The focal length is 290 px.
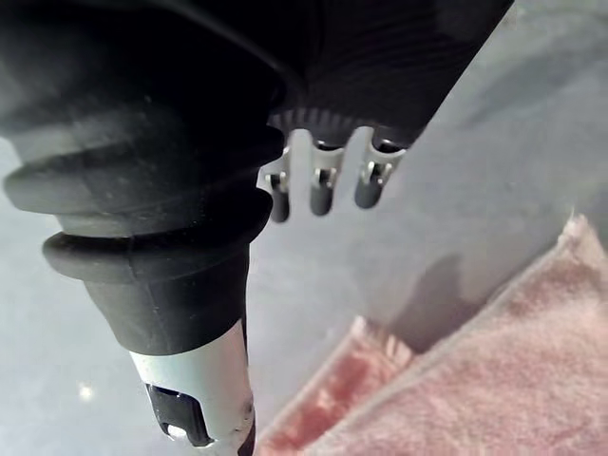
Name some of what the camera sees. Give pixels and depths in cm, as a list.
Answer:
- towel (493, 379): 17.7 cm

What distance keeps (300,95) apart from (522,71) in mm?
259

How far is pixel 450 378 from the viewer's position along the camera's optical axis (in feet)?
0.569

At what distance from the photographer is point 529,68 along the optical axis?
0.737ft

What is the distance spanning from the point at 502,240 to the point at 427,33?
185 millimetres

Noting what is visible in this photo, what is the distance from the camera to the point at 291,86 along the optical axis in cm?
6.0

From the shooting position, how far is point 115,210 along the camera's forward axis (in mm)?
47

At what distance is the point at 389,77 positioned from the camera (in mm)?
65

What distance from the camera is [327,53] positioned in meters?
0.058

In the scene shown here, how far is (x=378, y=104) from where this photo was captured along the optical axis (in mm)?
73

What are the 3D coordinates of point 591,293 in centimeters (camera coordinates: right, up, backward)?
(21.0, -3.8, -19.7)

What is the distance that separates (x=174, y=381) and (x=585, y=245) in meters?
0.277

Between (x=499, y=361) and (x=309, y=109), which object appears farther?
(x=499, y=361)

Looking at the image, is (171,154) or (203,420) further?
(203,420)

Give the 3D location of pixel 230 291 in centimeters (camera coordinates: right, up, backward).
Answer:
(-1.4, -1.2, -6.3)

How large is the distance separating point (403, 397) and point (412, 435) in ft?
0.070

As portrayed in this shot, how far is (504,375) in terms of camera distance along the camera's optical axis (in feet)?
0.584

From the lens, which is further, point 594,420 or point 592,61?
point 592,61
